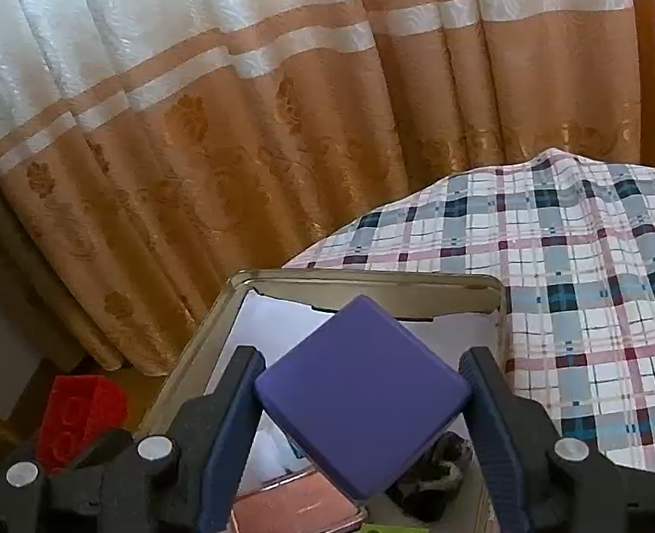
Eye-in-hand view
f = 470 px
Query: Relative to the purple cube @ (x=364, y=402), how far back does the pink flat case @ (x=296, y=520) sit? (in inches) Number only.
Result: 4.7
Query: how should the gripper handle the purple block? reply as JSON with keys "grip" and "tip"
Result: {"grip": "keep a firm, even squeeze from both sides", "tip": "move slowly so it doesn't twist or slip out"}
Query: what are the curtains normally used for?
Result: blocking light and giving privacy
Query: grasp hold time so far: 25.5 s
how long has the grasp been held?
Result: 25.5 s
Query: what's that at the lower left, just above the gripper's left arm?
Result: It's a red toy brick with round studs.
